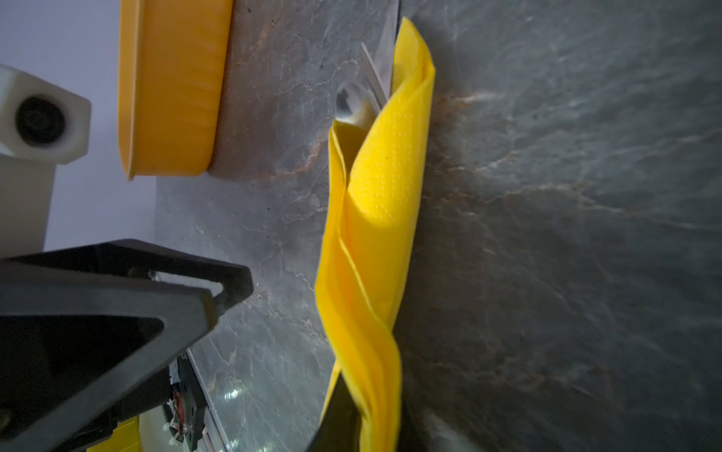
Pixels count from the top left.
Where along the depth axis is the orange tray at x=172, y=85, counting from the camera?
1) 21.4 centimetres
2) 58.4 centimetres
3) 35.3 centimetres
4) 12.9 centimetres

1

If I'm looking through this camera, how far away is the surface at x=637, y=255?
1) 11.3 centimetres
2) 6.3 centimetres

2

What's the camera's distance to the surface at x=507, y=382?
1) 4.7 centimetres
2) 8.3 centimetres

2

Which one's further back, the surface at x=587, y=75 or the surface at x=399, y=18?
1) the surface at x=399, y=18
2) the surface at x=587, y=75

1

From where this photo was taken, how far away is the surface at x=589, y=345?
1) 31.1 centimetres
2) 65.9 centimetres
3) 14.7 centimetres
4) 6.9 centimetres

4

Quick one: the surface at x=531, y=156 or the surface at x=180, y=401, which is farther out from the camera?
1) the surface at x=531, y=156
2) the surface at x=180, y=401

2

